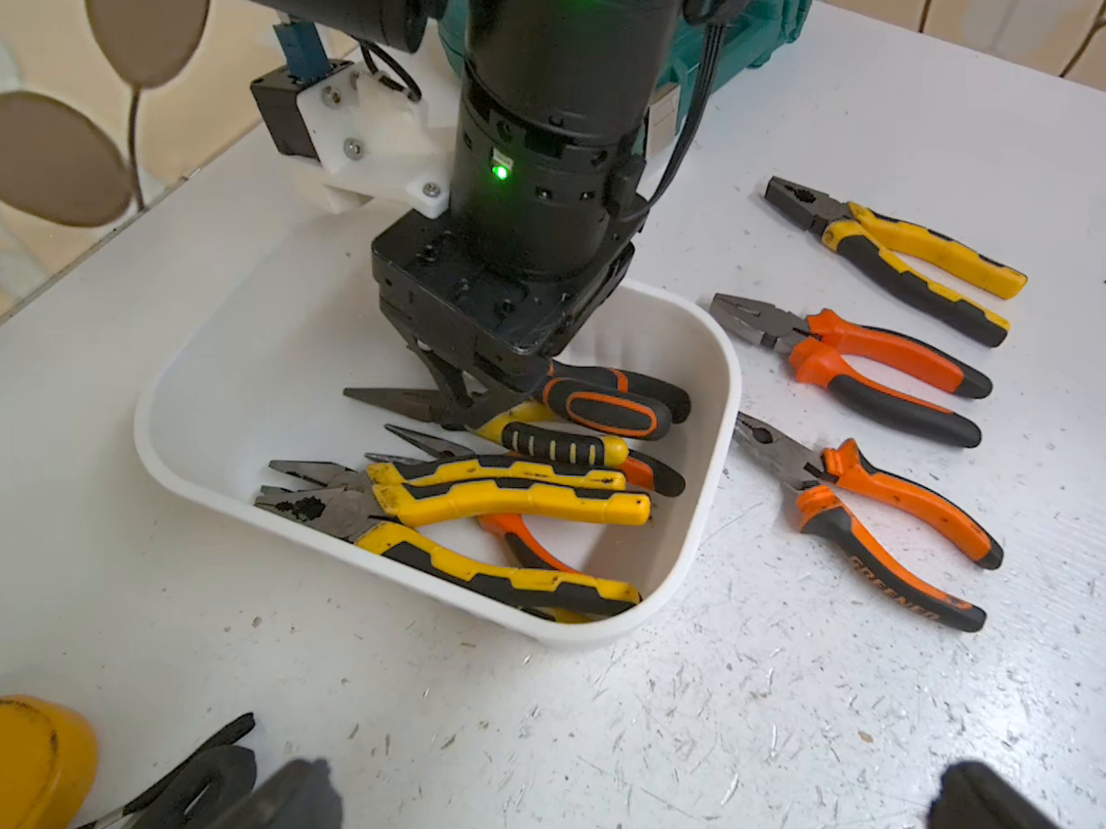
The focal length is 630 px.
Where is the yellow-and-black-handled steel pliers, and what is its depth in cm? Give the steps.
Pixel: (867, 237)
Opposite edges: (875, 282), (906, 221)
Apparent size = sqrt((906 - 875)**2 + (282 - 221)**2) = 68 px
Physical size ~ 4.6 cm
Distance = focal length * physical size / apparent size = 630 * 4.6 / 68 = 42.6 cm
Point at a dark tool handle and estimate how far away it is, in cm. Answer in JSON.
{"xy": [829, 521], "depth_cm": 29.9}
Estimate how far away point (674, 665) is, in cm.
28.2
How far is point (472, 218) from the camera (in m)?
0.225
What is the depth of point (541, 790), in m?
0.256
